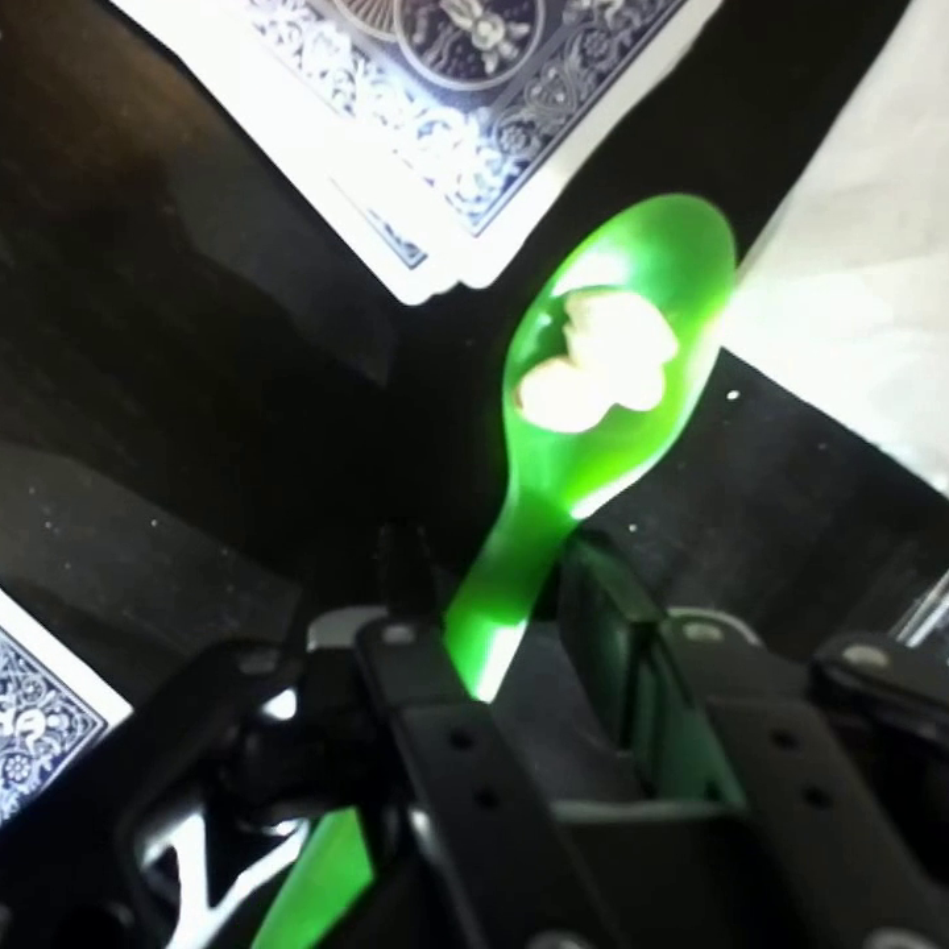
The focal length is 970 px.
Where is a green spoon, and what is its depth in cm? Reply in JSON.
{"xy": [661, 252], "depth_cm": 15.2}
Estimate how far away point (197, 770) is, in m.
0.100
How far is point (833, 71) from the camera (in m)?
0.168
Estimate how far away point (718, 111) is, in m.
0.168
